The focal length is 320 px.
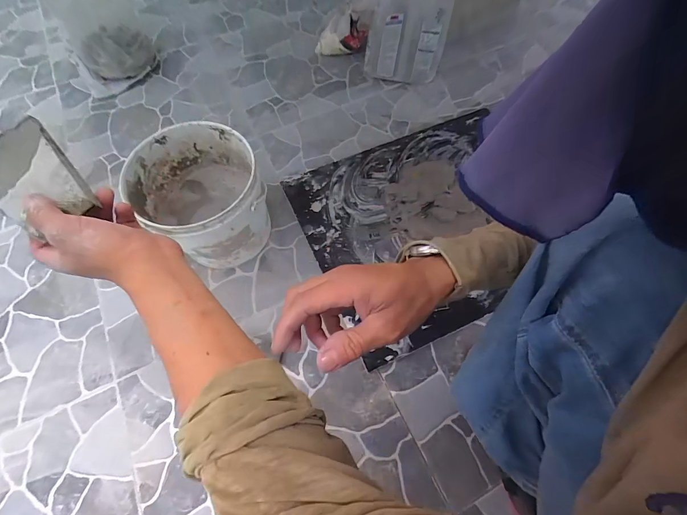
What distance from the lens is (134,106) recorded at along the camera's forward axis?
0.84 m

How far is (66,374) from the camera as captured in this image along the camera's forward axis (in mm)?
556

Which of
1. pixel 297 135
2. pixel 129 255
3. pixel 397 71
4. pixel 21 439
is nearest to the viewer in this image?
pixel 129 255

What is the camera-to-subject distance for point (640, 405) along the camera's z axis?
19.6 centimetres

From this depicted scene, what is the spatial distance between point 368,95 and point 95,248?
77.5 cm

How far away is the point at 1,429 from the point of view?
52.0cm

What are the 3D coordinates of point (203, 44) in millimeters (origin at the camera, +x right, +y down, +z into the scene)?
(-415, -631, 959)

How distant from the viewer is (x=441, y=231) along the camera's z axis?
0.65 meters

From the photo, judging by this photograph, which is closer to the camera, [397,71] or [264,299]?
[264,299]

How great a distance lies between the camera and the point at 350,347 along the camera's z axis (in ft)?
0.79

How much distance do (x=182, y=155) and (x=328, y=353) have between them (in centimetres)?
50.2

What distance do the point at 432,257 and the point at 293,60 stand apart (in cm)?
83.3

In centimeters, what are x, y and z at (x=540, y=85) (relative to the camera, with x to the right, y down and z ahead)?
(7.7, -6.7, 12.6)

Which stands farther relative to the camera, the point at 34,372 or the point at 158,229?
the point at 34,372

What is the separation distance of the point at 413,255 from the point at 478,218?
15.32 inches

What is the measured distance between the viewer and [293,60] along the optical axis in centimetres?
89.5

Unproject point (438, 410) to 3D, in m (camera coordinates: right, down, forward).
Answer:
(0.155, 0.248, 0.527)

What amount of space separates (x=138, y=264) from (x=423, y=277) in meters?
0.24

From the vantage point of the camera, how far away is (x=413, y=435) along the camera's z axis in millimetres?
507

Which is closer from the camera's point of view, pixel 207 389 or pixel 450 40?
pixel 207 389

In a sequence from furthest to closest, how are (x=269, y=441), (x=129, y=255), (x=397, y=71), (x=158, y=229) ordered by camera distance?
(x=397, y=71) → (x=158, y=229) → (x=129, y=255) → (x=269, y=441)

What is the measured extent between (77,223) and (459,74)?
96.5 cm

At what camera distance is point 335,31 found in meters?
0.81
